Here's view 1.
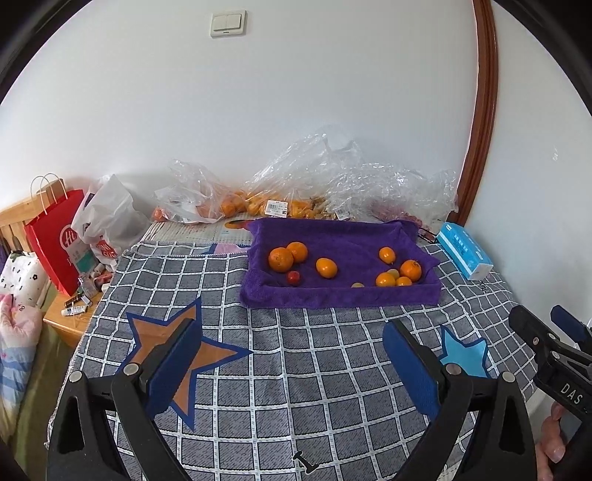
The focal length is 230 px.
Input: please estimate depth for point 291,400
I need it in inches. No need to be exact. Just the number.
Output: 9
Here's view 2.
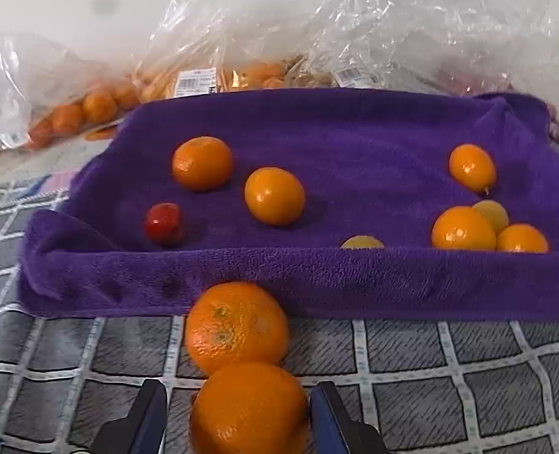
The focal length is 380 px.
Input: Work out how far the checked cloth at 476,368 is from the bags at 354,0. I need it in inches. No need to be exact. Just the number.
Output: 13
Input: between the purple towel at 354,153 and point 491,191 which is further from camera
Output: purple towel at 354,153
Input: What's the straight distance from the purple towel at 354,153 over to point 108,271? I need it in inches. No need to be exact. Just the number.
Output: 8
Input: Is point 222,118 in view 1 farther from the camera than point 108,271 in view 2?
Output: yes
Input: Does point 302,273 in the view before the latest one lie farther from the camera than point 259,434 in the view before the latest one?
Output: yes
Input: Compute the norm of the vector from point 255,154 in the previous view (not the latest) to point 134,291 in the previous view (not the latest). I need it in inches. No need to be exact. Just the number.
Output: 17
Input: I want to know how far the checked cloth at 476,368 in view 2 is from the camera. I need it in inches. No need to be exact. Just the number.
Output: 6
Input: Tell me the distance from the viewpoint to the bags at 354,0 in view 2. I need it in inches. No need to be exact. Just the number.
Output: 13
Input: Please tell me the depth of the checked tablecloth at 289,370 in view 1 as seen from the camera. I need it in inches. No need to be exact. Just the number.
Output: 10
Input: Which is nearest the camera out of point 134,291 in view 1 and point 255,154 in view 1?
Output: point 134,291 in view 1
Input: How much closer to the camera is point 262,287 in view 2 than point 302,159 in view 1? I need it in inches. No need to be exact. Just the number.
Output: 14
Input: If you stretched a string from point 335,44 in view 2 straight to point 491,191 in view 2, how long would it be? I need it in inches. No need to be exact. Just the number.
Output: 8
